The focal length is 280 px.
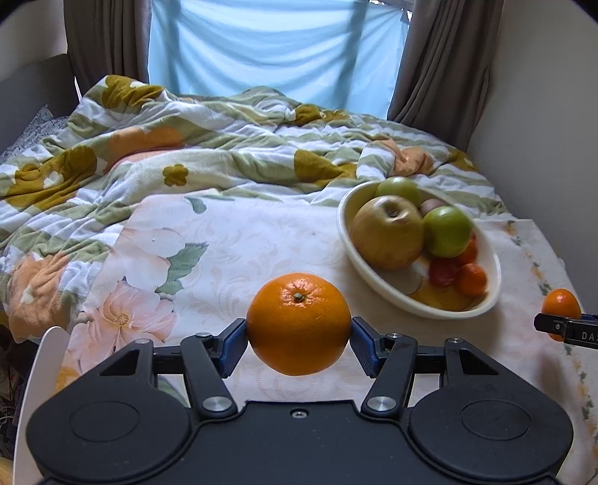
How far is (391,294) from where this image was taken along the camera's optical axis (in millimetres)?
211

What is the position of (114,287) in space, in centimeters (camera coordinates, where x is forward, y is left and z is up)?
(21.5, 17.0, -2.4)

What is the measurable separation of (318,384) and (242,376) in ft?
0.184

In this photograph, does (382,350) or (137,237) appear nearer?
(382,350)

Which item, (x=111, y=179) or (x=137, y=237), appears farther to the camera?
(x=111, y=179)

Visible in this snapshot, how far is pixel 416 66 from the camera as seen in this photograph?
1.016m

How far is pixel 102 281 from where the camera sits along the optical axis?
21.4 centimetres

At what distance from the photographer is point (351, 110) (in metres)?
1.346

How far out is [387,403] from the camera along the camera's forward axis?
0.061 meters

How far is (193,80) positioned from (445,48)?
1271 millimetres

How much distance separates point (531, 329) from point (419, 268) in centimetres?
17.4

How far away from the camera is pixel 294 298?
12.9cm

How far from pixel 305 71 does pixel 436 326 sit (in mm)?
1394

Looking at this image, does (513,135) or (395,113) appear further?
(395,113)

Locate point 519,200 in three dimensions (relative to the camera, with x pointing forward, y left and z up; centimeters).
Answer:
(85.1, -88.8, 24.4)

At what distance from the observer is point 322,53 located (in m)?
1.108

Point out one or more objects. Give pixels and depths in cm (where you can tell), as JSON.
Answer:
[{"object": "blue window cloth", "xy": [277, 49]}, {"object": "yellow-brown apple", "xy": [387, 239], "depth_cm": 23.2}, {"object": "cream oval bowl", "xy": [411, 304], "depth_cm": 20.6}, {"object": "rumpled flowered quilt", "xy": [187, 142], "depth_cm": 72.2}]

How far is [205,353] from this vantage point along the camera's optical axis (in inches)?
3.49
